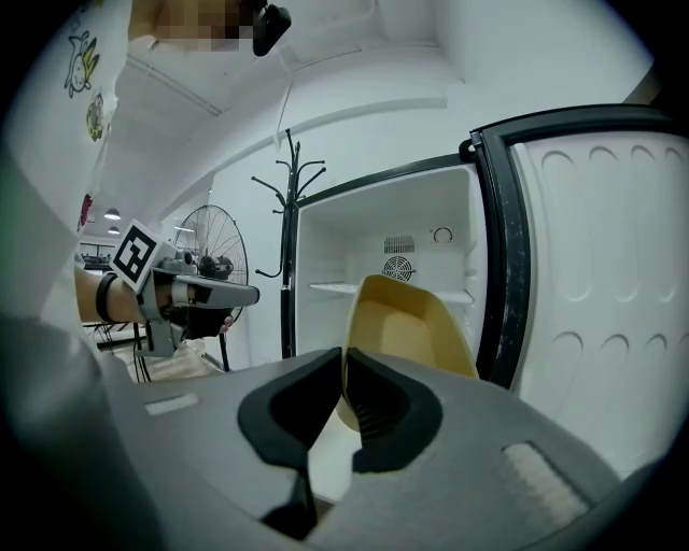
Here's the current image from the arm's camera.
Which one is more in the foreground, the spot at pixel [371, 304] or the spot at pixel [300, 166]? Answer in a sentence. Between the spot at pixel [300, 166] and the spot at pixel [371, 304], the nearer to the camera turns out to be the spot at pixel [371, 304].
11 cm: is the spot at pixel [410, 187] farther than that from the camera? yes
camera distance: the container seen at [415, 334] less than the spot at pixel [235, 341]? yes
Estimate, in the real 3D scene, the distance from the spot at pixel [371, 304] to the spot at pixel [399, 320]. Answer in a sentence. The direct distance between the spot at pixel [371, 304] and the spot at pixel [399, 320] works out to 3.9 cm.
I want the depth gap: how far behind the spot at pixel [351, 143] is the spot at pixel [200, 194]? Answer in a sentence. The depth gap between the spot at pixel [351, 143] and the farther spot at pixel [200, 194] is 69.2 cm.
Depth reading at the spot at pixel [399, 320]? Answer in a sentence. The z-distance from the camera to the spot at pixel [399, 320] is 18.4 cm.
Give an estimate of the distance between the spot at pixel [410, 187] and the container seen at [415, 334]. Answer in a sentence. The vector from the spot at pixel [410, 187] to the container seen at [415, 334] has a length of 23.5 cm.
